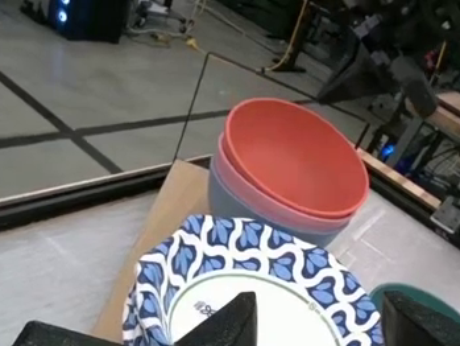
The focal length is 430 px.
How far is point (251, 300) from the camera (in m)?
0.099
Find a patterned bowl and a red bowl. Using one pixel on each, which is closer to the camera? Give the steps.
Patterned bowl: at (226, 256), depth ~ 34.9 cm
Red bowl: at (290, 152), depth ~ 46.4 cm
Comparison: 34.9 < 46.4
Closer to the camera: patterned bowl
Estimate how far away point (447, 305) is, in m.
0.545
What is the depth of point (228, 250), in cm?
34.9
